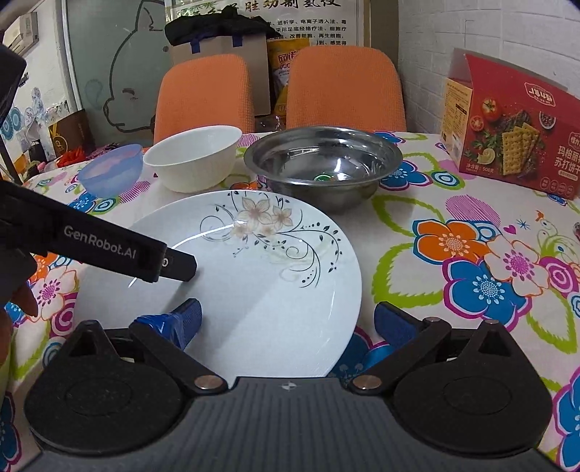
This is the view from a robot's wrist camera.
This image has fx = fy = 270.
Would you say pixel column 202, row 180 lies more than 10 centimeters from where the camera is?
yep
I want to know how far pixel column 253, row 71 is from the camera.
93.3 centimeters
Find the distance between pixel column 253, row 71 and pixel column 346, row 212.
97.4 centimeters
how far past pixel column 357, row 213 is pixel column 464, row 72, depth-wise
4.2 centimeters
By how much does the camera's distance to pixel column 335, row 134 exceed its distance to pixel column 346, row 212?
3.6 centimeters
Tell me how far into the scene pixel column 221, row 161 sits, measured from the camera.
25.2 centimeters
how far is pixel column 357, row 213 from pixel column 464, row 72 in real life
28.9 centimeters
